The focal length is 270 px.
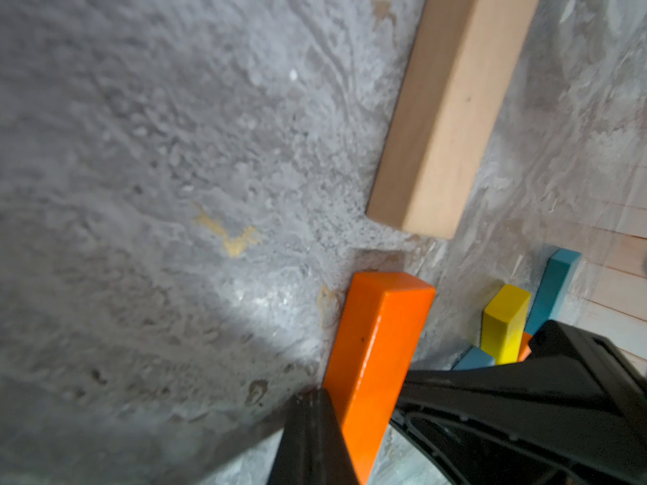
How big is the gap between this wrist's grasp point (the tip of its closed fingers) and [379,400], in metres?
0.024

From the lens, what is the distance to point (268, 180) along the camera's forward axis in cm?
6.1

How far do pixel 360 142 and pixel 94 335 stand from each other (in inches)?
2.83

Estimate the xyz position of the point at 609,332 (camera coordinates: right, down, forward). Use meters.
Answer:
(0.560, 0.165, 0.558)

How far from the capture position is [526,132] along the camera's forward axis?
0.135 m

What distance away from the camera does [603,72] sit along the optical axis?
17.4 cm

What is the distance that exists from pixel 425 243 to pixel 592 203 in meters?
0.278

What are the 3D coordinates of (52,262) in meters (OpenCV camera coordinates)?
(-0.044, 0.003, 0.042)

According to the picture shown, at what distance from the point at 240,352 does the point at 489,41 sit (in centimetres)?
9.8

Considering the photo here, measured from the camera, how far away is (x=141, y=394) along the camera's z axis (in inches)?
2.27

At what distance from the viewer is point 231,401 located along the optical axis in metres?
0.074

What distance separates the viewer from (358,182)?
0.078 metres

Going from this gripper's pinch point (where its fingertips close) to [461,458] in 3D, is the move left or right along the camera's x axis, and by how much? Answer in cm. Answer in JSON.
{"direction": "right", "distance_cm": 5.8}

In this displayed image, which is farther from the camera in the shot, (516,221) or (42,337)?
(516,221)

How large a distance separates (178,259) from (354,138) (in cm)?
5.1

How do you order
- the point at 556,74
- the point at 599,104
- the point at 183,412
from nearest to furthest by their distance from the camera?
1. the point at 183,412
2. the point at 556,74
3. the point at 599,104

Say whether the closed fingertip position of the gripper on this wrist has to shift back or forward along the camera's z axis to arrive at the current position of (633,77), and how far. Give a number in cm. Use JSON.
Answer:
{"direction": "forward", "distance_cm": 12.2}

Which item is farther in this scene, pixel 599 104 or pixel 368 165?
pixel 599 104

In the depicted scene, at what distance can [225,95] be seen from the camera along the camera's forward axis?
51 mm

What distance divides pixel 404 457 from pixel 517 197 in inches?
6.56

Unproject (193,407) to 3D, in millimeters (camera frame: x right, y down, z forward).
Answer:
(-33, 39, 67)

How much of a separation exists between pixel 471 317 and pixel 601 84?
0.158 metres

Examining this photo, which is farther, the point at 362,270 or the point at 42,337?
the point at 362,270

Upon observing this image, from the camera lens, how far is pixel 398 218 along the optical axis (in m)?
0.076

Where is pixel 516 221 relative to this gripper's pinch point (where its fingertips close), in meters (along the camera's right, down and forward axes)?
(0.118, -0.064, 0.072)

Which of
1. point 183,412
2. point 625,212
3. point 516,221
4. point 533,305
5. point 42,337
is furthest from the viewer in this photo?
point 625,212

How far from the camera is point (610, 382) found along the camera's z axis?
0.335 feet
